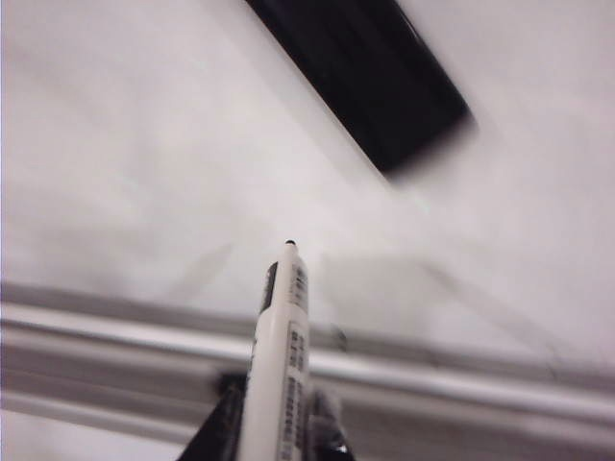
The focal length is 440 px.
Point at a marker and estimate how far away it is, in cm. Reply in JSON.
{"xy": [272, 432], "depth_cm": 8.2}
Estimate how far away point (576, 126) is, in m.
0.211
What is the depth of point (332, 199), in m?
0.254
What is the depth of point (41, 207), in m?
0.301
